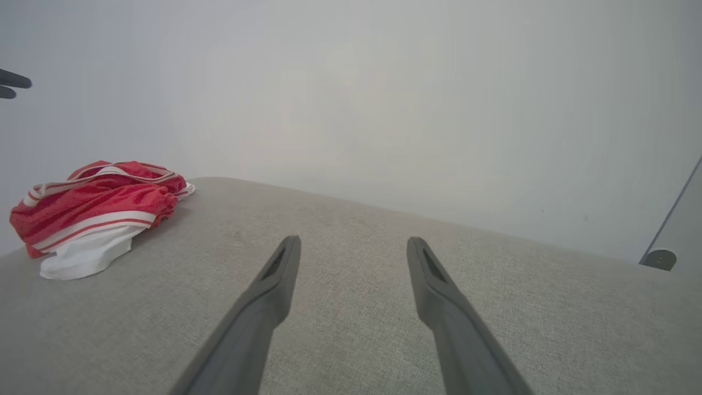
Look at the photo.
Prompt: the depth at the garment near column 94, row 203, in centimetres? Format: JSON
Response: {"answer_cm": 31.0}

Prompt: From this vantage point, how far off is the point at column 316, row 67, in centimetres? Format: JSON
Response: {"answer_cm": 53.2}

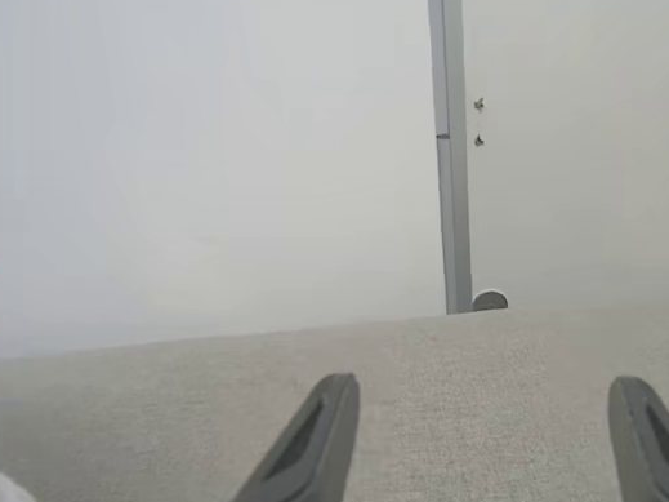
Prompt: the depth at the point at column 79, row 318, in centimetres? Format: JSON
Response: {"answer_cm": 69.7}

Prompt: From this vantage point, how far off is the point at column 97, row 134, in centimetres? Format: JSON
Response: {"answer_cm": 63.2}

